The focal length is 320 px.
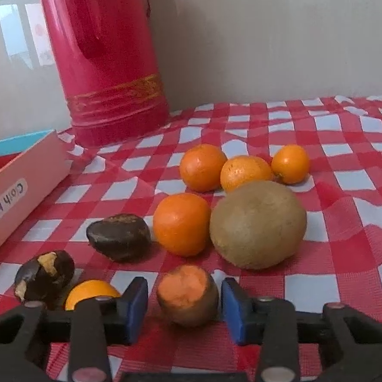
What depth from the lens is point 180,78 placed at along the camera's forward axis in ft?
1.696

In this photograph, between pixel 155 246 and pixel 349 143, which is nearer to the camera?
pixel 155 246

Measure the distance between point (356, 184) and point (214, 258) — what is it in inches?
5.44

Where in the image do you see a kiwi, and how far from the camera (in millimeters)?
[258,224], 164 millimeters

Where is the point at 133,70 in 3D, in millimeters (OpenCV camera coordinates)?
(-75, -160, 400)

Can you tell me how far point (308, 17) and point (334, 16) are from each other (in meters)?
0.043

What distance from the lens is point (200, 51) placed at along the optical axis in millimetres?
489

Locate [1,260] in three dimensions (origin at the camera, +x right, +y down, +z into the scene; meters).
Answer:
(-0.159, 0.057, 0.232)

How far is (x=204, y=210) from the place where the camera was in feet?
0.618

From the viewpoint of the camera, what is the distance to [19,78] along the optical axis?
565 millimetres

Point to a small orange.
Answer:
[90,292]

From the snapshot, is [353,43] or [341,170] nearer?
[341,170]

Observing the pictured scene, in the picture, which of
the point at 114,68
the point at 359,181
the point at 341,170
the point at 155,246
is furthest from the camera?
the point at 114,68

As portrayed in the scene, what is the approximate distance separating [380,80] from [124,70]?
0.404m

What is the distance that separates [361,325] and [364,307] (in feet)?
0.263

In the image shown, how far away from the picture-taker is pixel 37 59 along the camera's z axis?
541 mm

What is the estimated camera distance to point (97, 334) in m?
0.070

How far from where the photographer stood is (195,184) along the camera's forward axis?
263mm

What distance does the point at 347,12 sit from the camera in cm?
40.6
